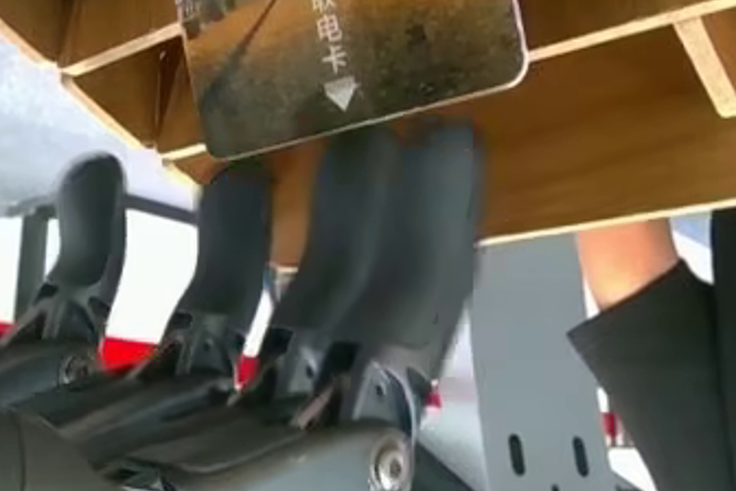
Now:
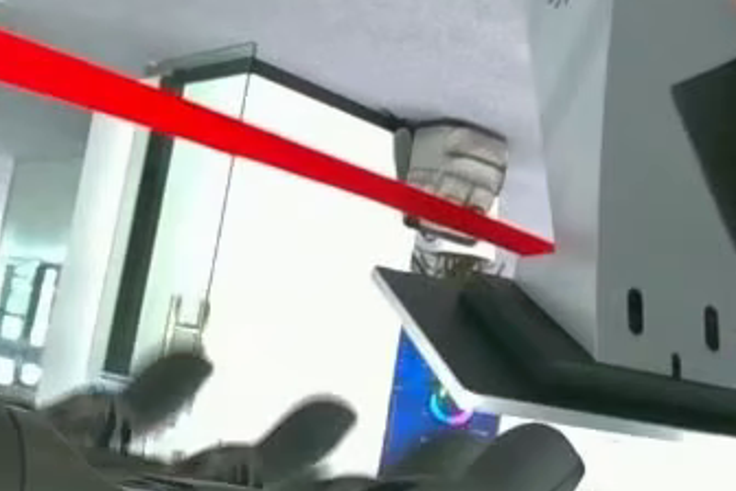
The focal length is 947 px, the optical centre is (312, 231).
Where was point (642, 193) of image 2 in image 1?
[508, 349]
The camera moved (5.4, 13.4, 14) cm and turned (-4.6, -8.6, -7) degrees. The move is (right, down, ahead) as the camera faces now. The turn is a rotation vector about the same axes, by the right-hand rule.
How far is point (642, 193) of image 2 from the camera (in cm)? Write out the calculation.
Same point in image 1: (508, 349)
Lens distortion: small
With the camera's turn undone = (508, 349) rotated by (4.6, 8.6, 7) degrees = (648, 308)
Shift in y = 308 - 193 = 115 px
Pixels from centre = 308 - 231 = 77 px
Depth = (focal length * move down - pixels from centre * move ahead) / shift = (947 * 13.4 - 77 * 14) / 115 = (12689.8 - 1078) / 115 = 11611.8 / 115 = 101.0 cm
